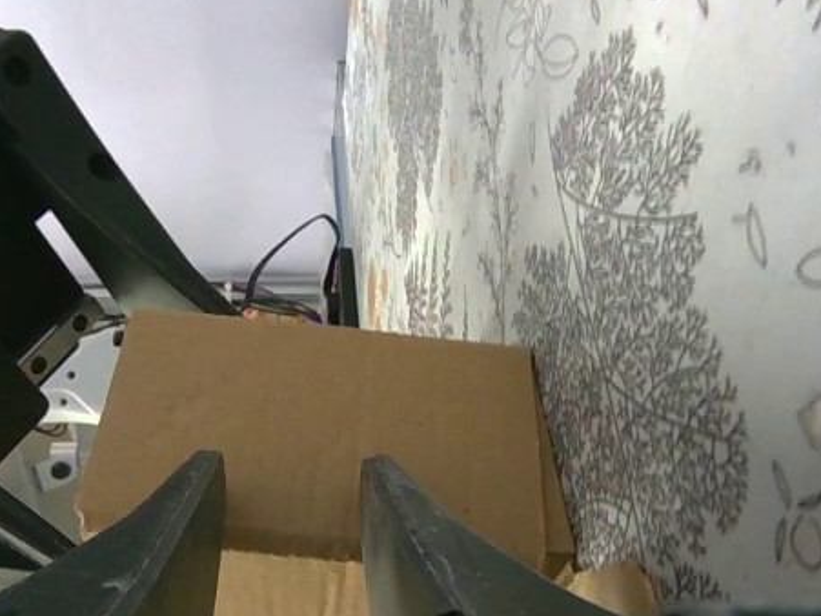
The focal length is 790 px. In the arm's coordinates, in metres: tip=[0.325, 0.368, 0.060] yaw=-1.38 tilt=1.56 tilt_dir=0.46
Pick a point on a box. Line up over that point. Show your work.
Box: at (312, 398)
Going straight down, the gripper lands at: (574, 464)
Gap right in the picture ≈ -0.013 m
Gap up in the picture ≈ 0.019 m
Picture right, in the arm's axes = (cos(yaw), sin(yaw)) = (cos(-1.38), sin(-1.38)) = (0.190, -0.982)
Picture up, in the arm's axes = (-sin(yaw), cos(yaw)) = (0.982, 0.190)
Move = gap right × picture right + gap up × picture up = -0.013 × (0.190, -0.982) + 0.019 × (0.982, 0.190) = (0.016, 0.016) m
Goal = tip + move = (0.325, 0.368) + (0.016, 0.016) = (0.341, 0.384) m
Distance to move = √(0.016² + 0.016²) = 0.023 m
Lined up already (within 0.02 m)? 0.023 ≥ 0.02, so no
